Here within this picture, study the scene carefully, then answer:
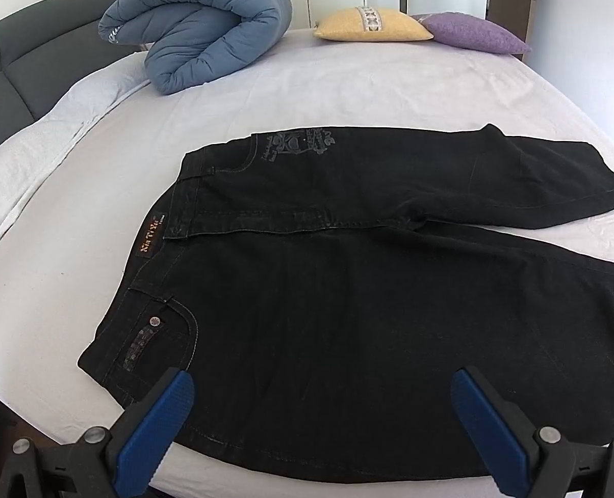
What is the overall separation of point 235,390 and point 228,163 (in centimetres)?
30.2

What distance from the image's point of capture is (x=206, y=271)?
297 millimetres

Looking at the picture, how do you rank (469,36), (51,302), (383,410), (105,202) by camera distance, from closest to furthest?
(383,410)
(51,302)
(105,202)
(469,36)

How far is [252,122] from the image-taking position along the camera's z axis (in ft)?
1.728

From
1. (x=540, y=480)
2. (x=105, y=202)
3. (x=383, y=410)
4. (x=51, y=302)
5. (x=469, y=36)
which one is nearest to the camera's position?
(x=540, y=480)

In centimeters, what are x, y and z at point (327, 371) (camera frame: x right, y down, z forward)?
(1.4, 9.1, 22.2)

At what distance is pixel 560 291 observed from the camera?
9.19 inches

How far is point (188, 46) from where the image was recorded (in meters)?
0.736

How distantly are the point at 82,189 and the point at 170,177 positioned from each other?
0.216m

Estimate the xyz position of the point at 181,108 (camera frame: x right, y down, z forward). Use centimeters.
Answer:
(-29.2, -33.1, 64.5)

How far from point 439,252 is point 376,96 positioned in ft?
1.362

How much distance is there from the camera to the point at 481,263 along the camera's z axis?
0.264 m

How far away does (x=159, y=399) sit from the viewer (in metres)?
0.083

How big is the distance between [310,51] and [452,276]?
2.926 feet

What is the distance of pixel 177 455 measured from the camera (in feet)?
0.633

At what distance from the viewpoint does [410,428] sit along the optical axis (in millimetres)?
186

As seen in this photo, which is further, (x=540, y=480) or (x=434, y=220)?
(x=434, y=220)

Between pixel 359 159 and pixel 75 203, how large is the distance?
482 mm

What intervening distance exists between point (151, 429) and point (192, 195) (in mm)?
338

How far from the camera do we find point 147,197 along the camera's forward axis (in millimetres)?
413

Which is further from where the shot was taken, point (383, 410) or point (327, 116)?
point (327, 116)

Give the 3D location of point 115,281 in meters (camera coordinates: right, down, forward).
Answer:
(-0.223, 0.034, 0.318)

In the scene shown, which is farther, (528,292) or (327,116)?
(327,116)
